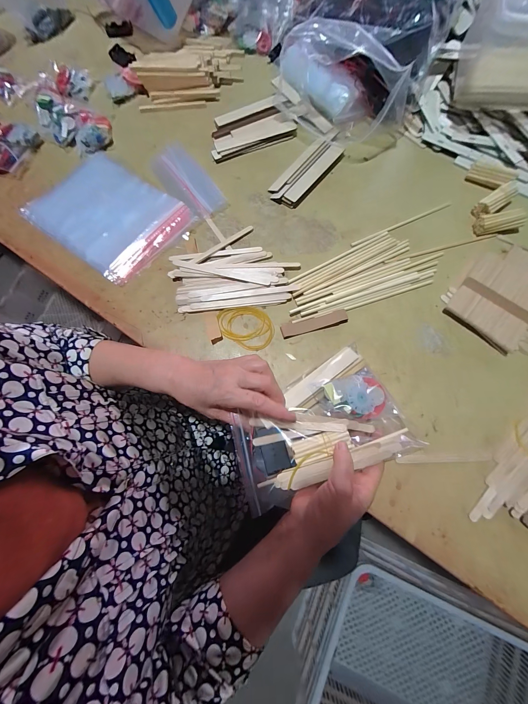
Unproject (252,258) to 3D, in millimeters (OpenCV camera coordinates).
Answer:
(-18, -155, 433)

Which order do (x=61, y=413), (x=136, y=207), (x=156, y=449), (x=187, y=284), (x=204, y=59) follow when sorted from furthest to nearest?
(x=204, y=59), (x=136, y=207), (x=187, y=284), (x=156, y=449), (x=61, y=413)

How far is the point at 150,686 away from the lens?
0.24m

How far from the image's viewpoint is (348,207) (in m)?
0.47

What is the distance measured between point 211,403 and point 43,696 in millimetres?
229

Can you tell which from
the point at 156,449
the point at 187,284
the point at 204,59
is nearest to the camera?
the point at 156,449

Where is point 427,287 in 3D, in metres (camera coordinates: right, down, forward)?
(0.260, -0.103, 0.415)

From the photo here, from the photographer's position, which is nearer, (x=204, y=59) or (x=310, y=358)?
(x=310, y=358)

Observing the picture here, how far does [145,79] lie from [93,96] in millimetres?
124

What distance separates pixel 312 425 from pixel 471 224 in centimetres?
44.1

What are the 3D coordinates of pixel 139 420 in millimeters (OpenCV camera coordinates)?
(-176, 97, 367)

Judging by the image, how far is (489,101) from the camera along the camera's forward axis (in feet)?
1.50

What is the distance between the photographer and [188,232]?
0.45 m

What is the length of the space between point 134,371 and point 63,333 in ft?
0.42

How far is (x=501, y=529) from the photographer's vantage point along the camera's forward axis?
1.034 ft

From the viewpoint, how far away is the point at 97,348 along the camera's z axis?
37.1cm

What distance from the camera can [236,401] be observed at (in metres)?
0.31

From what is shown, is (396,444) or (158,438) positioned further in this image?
(158,438)

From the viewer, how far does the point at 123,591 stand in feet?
0.76

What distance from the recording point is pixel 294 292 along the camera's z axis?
0.41 m

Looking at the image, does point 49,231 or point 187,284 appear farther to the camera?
point 49,231

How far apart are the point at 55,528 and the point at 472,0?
107.3 cm

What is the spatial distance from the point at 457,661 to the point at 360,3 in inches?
69.23
